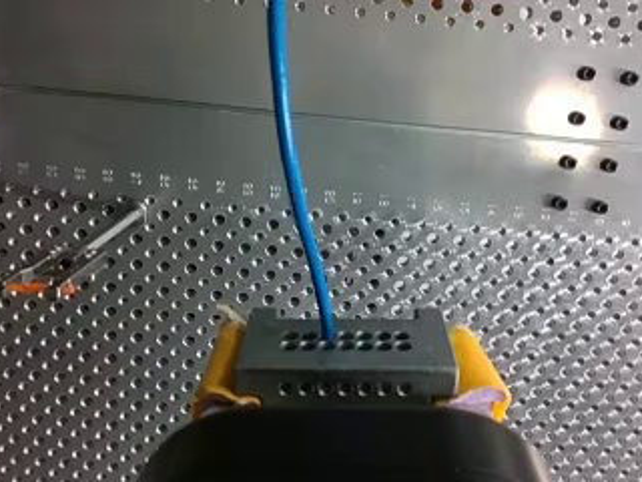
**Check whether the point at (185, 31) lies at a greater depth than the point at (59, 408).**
no

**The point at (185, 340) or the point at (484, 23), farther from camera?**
point at (185, 340)

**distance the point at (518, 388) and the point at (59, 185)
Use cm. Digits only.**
38.5

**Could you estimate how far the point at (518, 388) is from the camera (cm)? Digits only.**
48.3

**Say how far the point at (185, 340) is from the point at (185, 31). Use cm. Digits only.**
22.9

